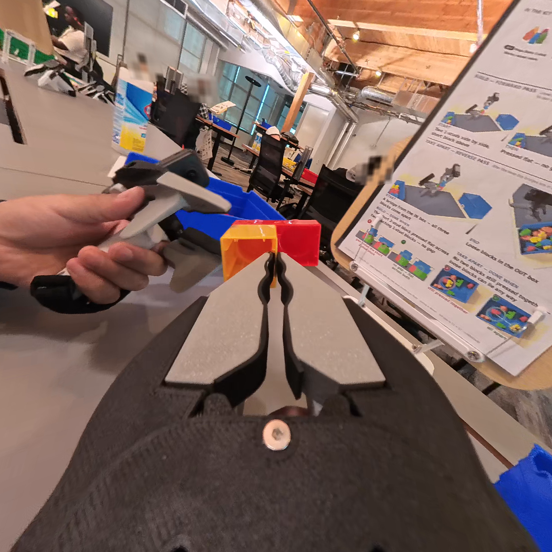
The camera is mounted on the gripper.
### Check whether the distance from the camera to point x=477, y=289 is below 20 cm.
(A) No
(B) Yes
A

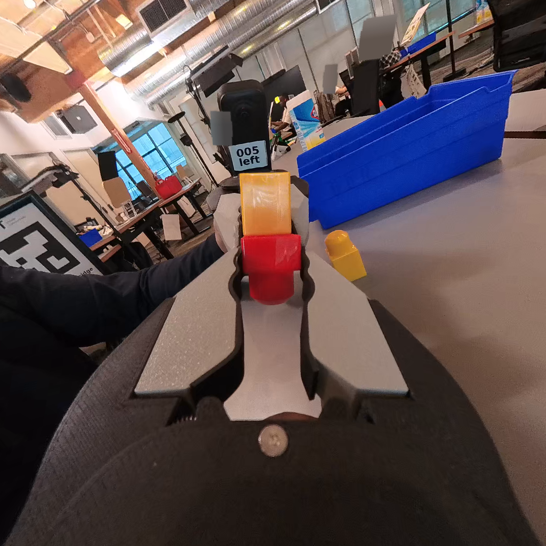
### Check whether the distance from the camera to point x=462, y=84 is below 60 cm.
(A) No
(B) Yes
B

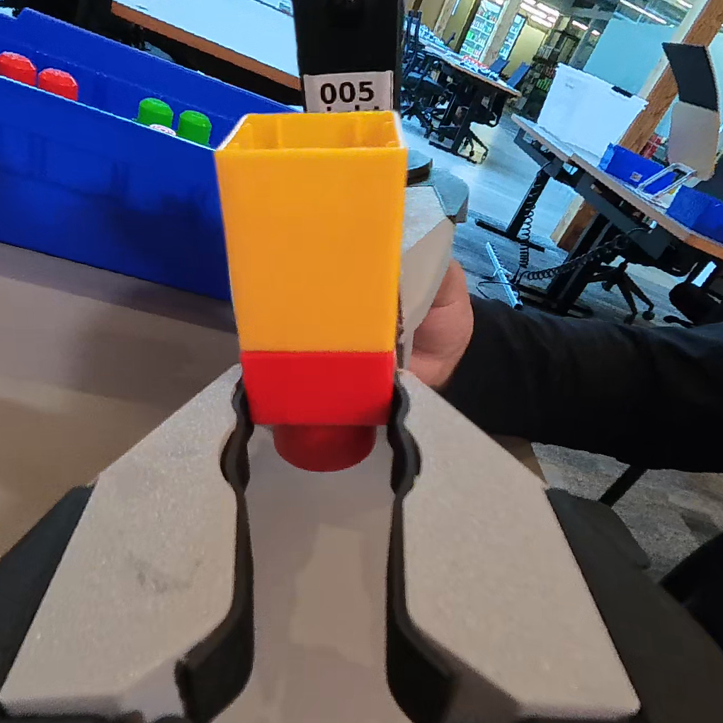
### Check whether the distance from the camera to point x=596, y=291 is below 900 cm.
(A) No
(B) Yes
B

